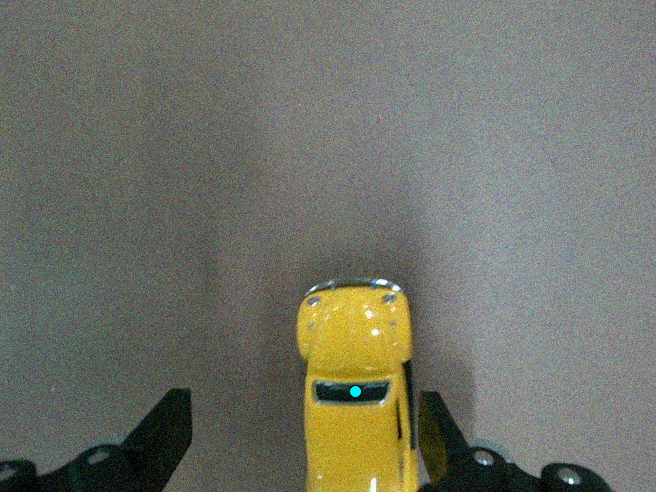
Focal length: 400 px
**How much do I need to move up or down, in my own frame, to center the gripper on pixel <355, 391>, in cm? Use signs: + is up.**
1.2

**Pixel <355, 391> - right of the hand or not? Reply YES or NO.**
YES

